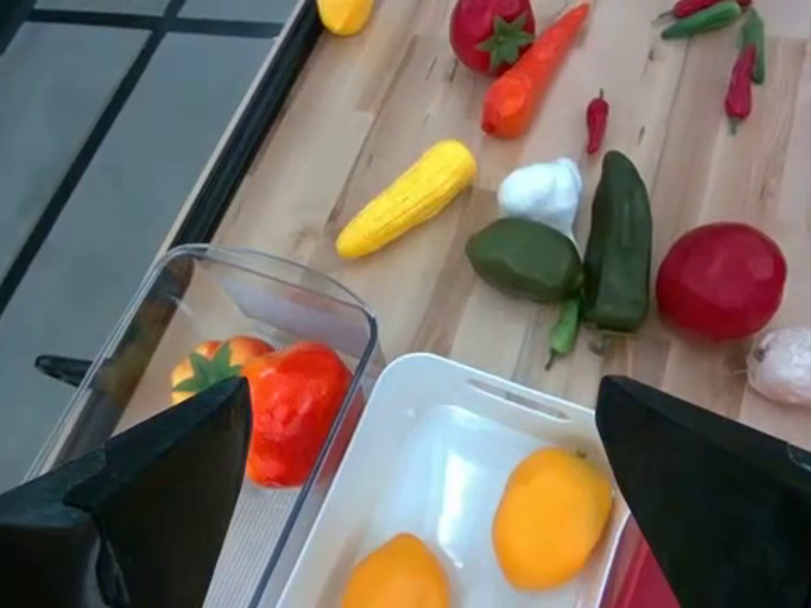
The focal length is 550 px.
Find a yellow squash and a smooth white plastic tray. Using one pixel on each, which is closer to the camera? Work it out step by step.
Yellow squash: pixel (438, 178), depth ≈ 39.2 cm
Smooth white plastic tray: pixel (453, 423), depth ≈ 35.0 cm
Comparison: 35.0 < 39.2
Closer: smooth white plastic tray
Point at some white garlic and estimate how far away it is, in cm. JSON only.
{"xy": [798, 377], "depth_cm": 28.6}
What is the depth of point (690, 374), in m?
0.332
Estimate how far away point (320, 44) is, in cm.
52.7
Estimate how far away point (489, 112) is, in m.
0.411
